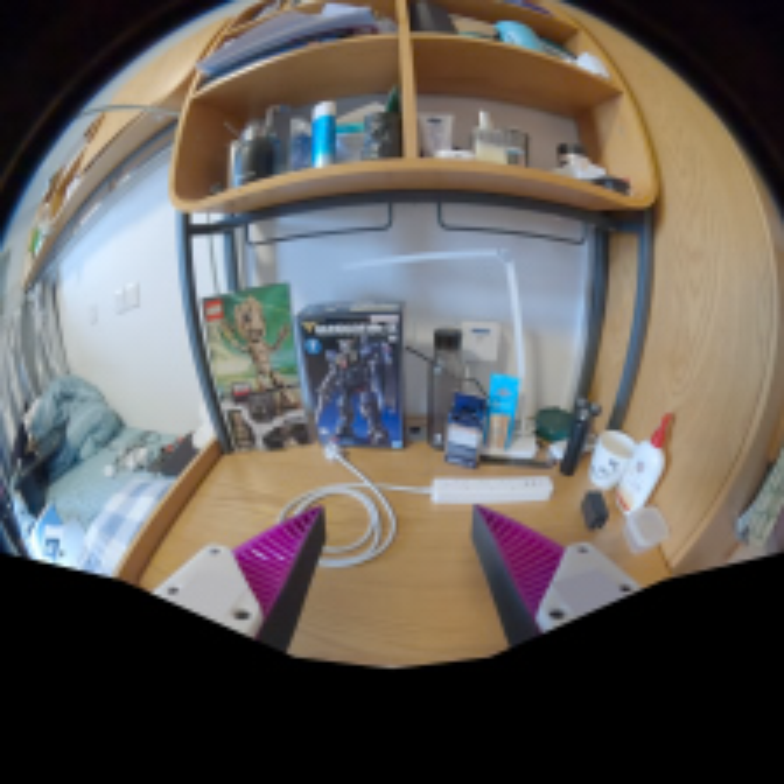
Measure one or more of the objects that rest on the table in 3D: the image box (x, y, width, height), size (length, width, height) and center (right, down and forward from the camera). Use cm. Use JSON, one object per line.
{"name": "black power adapter", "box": [581, 490, 28, 38], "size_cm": [6.3, 3.8, 4.1], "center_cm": [35.3, 21.0, 41.8]}
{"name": "white power strip", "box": [430, 476, 123, 28], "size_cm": [22.6, 3.7, 2.7], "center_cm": [18.4, 18.1, 50.5]}

